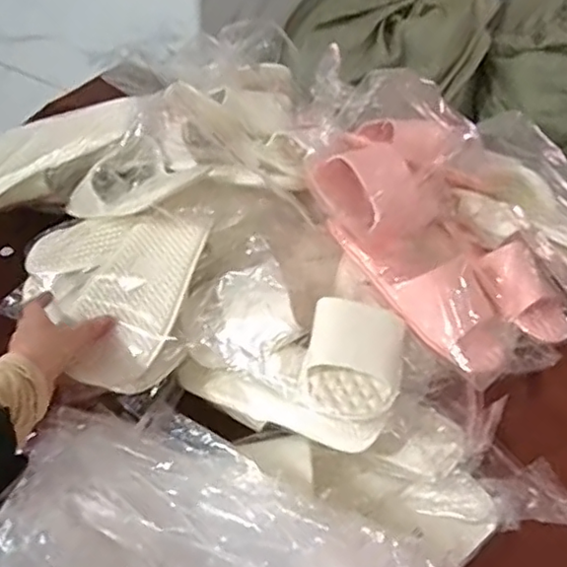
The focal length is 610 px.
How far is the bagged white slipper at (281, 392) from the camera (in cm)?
62.8
